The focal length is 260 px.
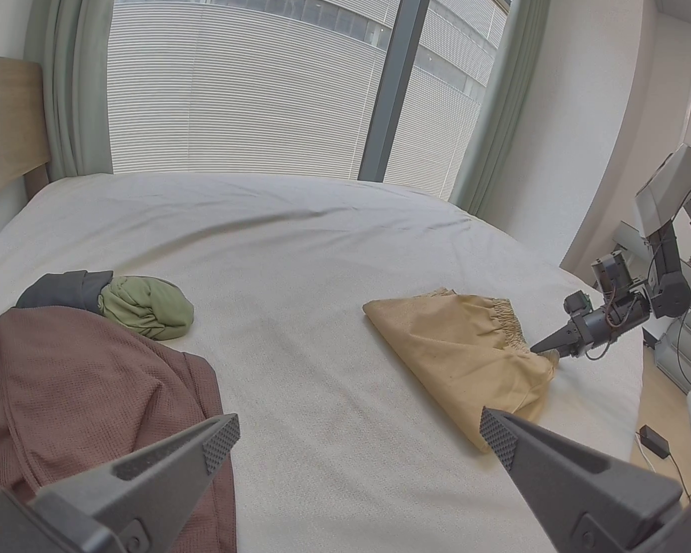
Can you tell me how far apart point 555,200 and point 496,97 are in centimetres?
83.9

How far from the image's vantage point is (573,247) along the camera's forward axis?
154.3 centimetres

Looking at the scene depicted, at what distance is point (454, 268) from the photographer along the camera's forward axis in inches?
24.36

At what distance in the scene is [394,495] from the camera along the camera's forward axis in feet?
0.609

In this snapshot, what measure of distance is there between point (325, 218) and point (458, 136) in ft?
4.844

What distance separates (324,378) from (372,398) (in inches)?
2.39

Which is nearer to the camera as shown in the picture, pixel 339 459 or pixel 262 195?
pixel 339 459

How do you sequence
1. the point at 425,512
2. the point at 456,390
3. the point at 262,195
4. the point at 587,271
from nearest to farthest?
the point at 425,512, the point at 456,390, the point at 262,195, the point at 587,271

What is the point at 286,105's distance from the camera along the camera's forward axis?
44.17 inches

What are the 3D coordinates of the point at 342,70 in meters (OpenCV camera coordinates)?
(-0.024, -1.080, 1.148)

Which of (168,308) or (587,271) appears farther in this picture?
(587,271)

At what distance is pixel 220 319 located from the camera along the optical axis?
32.8cm

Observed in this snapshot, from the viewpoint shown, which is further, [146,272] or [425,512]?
[146,272]

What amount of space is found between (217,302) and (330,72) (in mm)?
1330

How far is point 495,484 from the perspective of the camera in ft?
0.643

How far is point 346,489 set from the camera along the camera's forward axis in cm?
18.7

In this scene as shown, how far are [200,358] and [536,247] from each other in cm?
216.0

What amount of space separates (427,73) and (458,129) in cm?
46.8

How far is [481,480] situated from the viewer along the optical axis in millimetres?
201

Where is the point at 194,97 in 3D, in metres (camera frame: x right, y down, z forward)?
(-0.653, -0.774, 0.895)

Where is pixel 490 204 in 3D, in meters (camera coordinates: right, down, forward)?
(1.183, -0.598, 1.912)

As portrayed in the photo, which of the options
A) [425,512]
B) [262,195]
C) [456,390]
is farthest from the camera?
[262,195]

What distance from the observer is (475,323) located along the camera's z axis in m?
0.397
